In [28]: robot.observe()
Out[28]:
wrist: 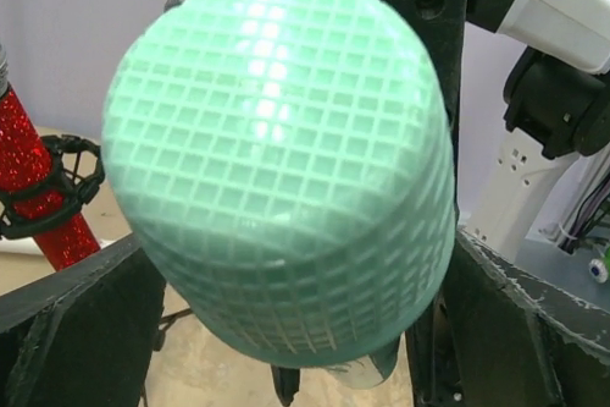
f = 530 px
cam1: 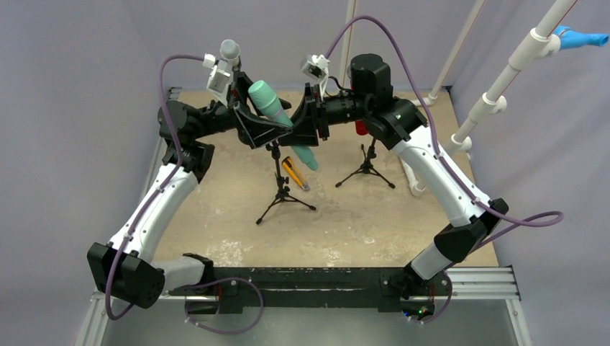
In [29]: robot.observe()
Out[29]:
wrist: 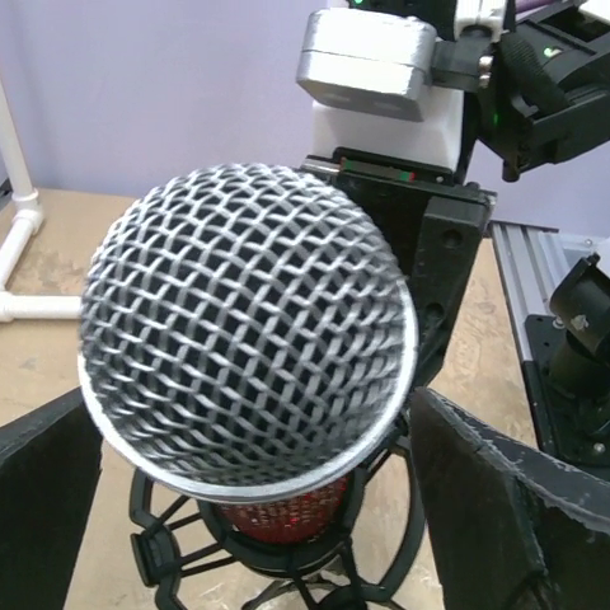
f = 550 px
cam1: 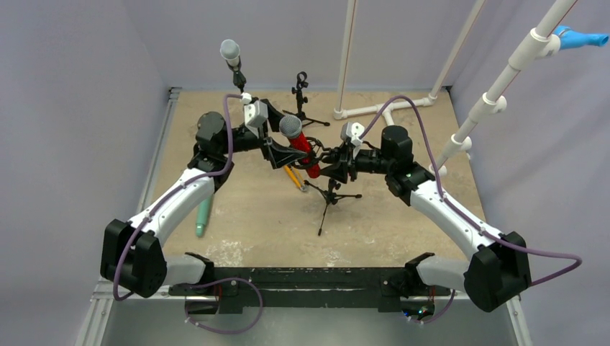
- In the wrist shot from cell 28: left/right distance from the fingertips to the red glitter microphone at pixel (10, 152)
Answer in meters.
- It's 0.20 m to the left.
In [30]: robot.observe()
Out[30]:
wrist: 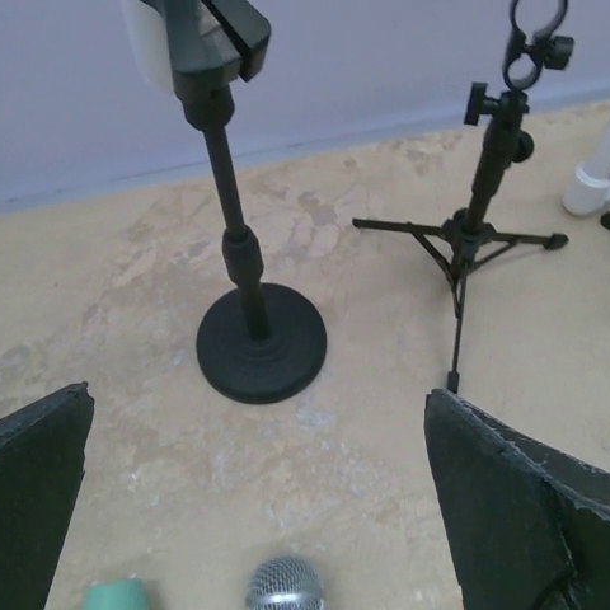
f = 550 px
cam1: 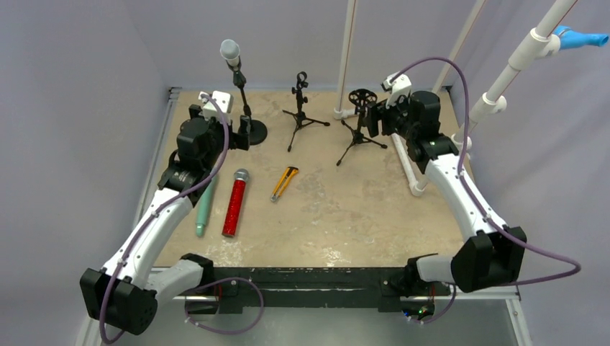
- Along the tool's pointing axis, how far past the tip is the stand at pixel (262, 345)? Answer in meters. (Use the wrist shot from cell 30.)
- 0.20 m in the pointing direction.
